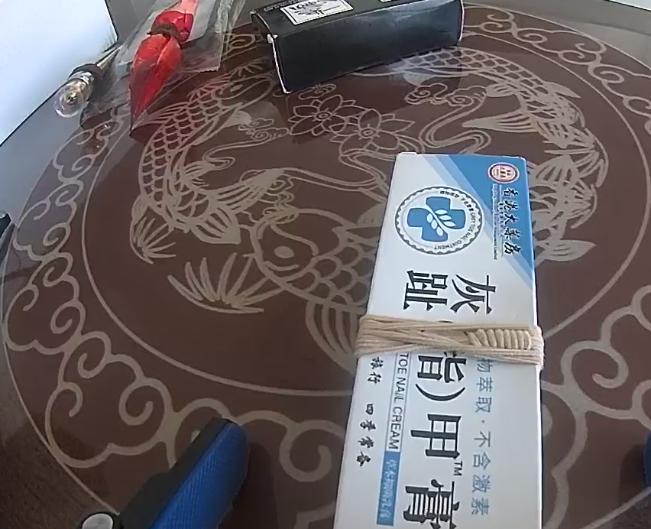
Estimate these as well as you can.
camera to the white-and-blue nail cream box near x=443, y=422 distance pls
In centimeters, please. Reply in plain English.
In this image, the depth of the white-and-blue nail cream box near x=443, y=422 is roughly 9.2cm.
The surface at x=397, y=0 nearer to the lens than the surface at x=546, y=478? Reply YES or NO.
NO
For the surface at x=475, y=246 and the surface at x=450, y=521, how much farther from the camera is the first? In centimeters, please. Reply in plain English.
From the camera, the surface at x=475, y=246 is more distant than the surface at x=450, y=521 by 3.8cm.
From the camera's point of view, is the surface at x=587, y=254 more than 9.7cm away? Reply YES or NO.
YES
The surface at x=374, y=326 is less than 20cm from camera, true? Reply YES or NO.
YES
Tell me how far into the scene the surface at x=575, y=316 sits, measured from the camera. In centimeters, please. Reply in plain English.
The estimated depth of the surface at x=575, y=316 from the camera is 12.4cm.
